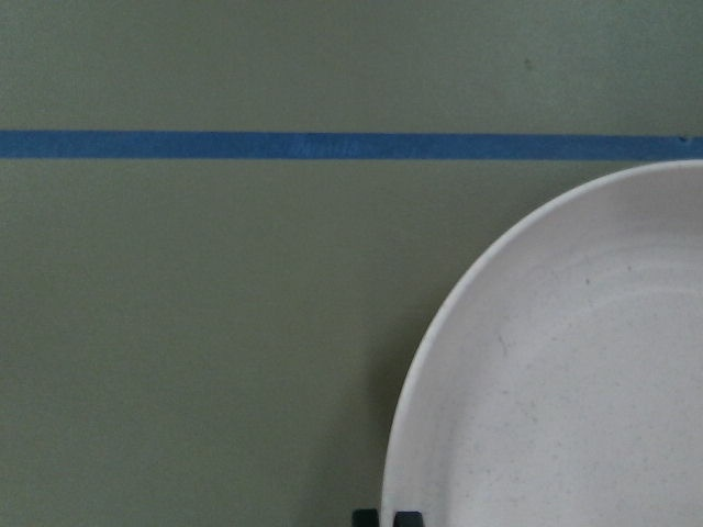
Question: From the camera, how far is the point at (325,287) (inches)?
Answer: 7.0in

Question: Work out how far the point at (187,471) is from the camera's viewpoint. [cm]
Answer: 16.7cm

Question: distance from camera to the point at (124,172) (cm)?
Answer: 17.6cm

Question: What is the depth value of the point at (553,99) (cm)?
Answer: 19.3cm

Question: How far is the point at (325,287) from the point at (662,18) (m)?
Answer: 0.171m

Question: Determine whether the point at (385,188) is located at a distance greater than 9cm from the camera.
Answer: yep

